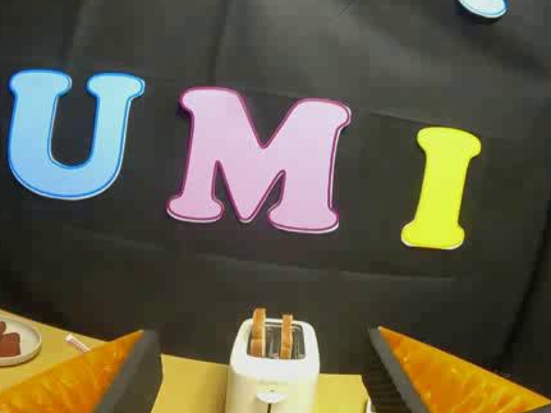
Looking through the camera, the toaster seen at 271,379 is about 501 millimetres away.
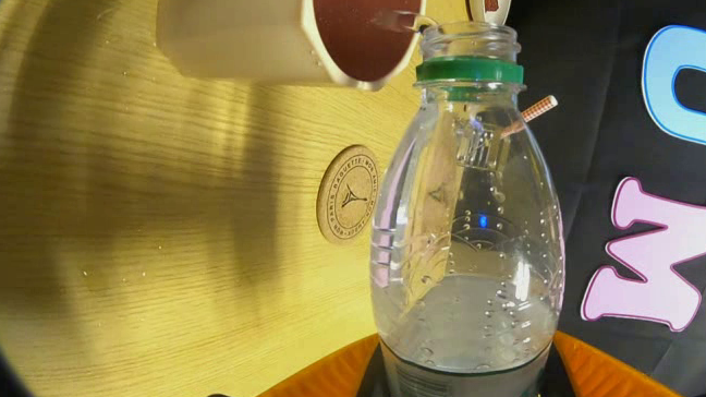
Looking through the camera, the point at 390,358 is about 106 millimetres away.
